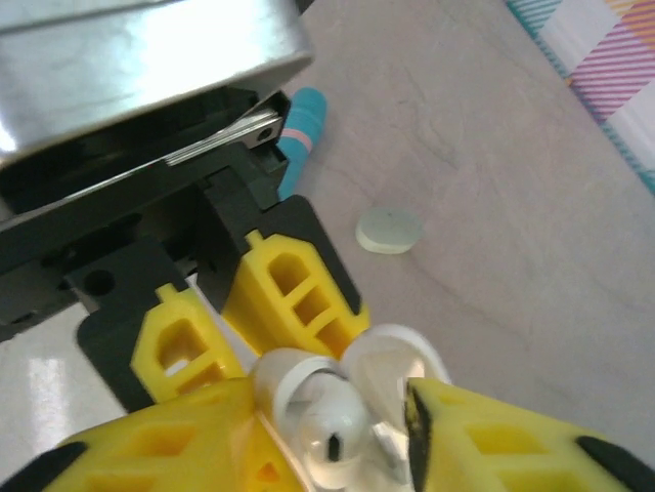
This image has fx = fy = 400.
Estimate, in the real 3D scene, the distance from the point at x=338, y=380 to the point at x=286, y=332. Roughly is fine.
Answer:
21 millimetres
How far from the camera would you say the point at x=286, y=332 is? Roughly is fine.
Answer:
106 millimetres
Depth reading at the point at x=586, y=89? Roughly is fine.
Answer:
560 millimetres
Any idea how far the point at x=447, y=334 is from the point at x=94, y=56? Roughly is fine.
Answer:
349 millimetres
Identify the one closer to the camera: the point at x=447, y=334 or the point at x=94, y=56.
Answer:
The point at x=94, y=56
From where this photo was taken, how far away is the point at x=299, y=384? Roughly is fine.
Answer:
91 millimetres
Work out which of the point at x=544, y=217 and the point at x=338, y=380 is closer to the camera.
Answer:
The point at x=338, y=380
